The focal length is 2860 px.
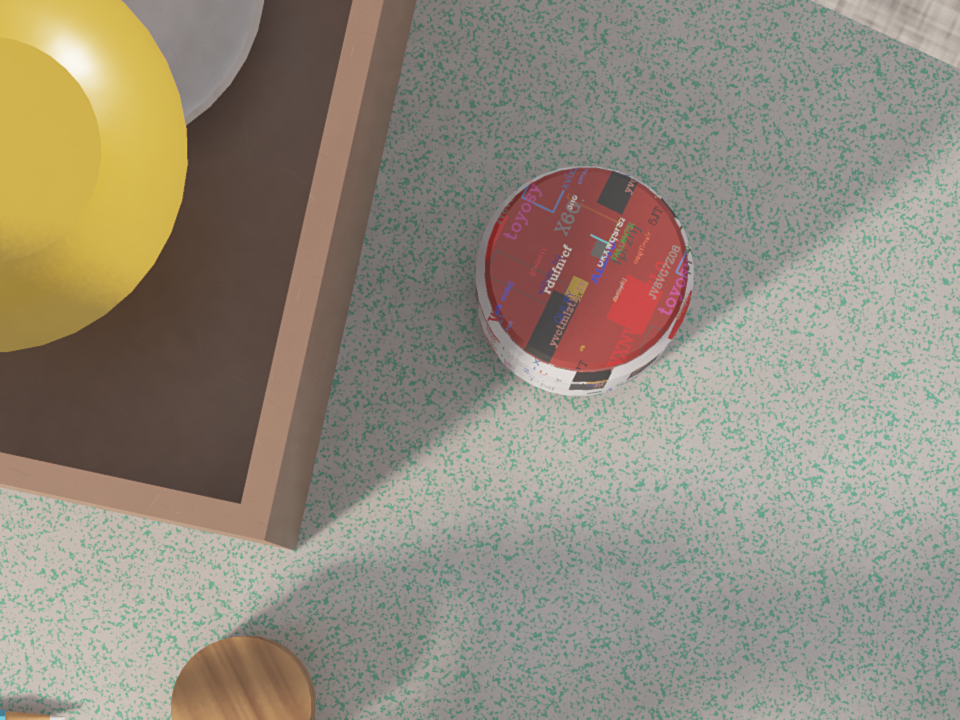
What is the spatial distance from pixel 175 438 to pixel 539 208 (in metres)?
0.190

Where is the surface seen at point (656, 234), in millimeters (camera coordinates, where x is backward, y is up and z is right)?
(-1071, 47, 66)

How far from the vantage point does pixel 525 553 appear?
3.789ft

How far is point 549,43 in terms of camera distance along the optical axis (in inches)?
46.19

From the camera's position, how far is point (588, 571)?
3.787 ft

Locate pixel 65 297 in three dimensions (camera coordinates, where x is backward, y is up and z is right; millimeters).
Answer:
(-1041, 23, -151)

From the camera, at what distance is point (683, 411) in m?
1.160

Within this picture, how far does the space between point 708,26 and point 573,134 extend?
0.234 feet

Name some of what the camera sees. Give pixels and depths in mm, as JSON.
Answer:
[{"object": "jar", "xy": [582, 280], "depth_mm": 1070}]

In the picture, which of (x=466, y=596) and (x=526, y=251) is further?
(x=466, y=596)

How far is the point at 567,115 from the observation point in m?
1.171

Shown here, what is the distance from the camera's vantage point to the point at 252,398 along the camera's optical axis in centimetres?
115.7

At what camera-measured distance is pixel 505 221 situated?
107.2 centimetres

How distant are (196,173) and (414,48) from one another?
103mm

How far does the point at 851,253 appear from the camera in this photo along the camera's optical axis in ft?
3.825

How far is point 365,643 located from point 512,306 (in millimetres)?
168

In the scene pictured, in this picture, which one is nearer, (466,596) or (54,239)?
(54,239)
